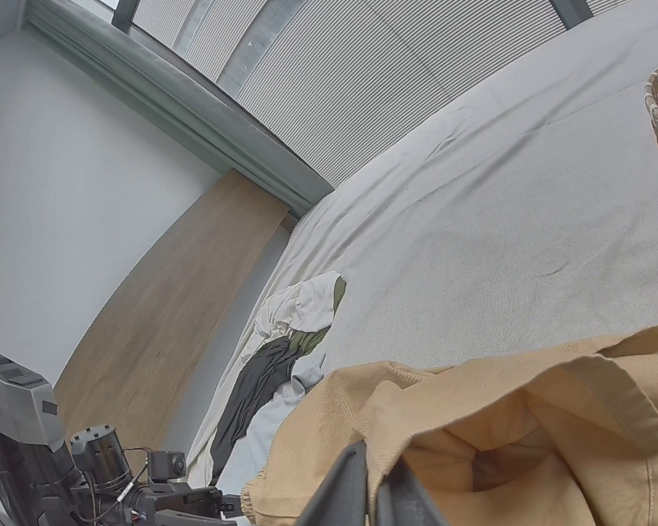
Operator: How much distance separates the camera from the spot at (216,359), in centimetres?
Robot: The depth is 97.1 centimetres.
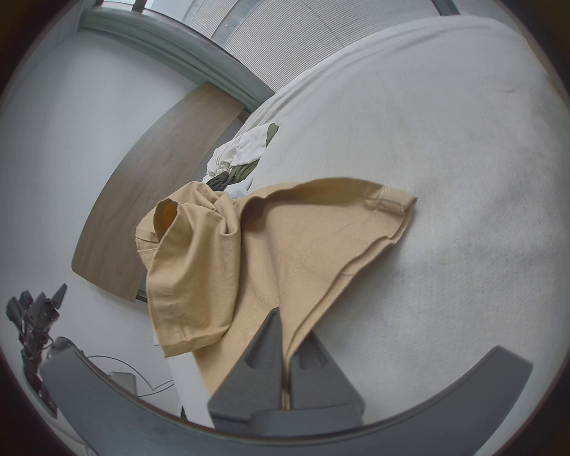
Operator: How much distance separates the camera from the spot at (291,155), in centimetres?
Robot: The depth is 21.4 centimetres.
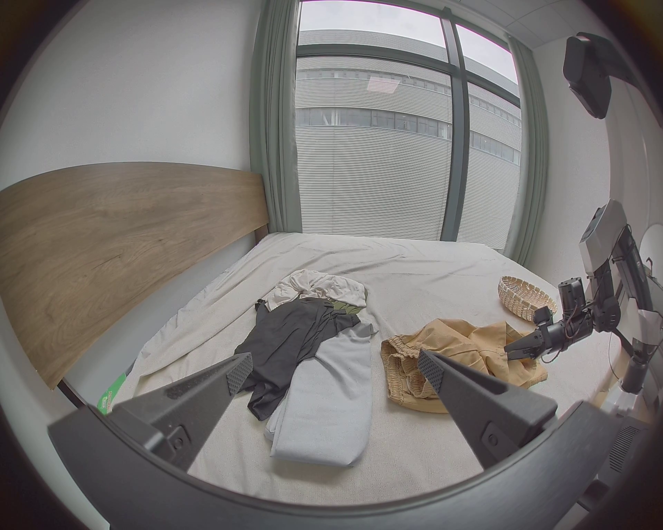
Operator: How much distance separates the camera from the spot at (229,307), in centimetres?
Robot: The depth is 52.5 centimetres.
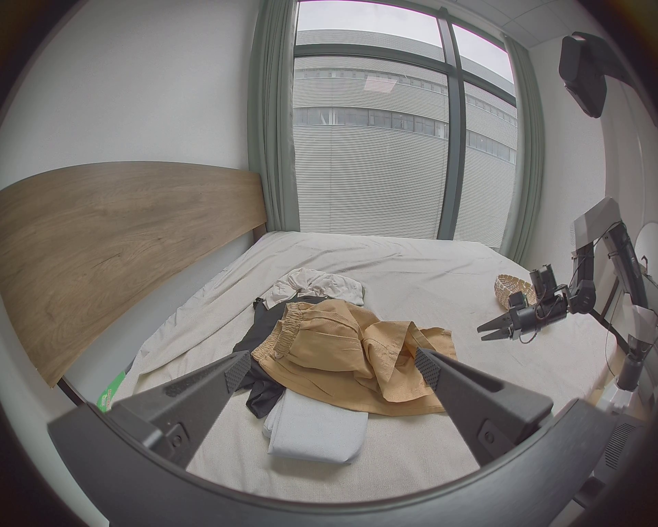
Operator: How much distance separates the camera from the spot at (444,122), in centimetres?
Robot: The depth is 113.2 centimetres.
